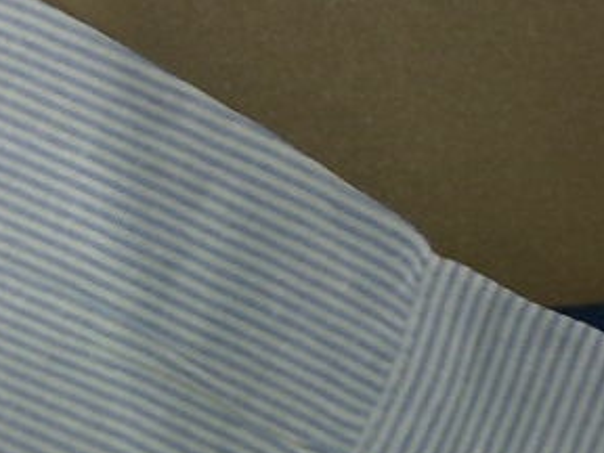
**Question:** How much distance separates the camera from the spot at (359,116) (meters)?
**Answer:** 0.162

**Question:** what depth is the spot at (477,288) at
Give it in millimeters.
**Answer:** 155

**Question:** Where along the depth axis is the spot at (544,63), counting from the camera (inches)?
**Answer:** 6.3

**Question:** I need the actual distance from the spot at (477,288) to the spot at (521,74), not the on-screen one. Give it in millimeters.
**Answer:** 36

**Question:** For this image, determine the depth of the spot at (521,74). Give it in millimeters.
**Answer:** 161

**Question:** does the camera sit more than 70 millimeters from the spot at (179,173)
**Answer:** yep

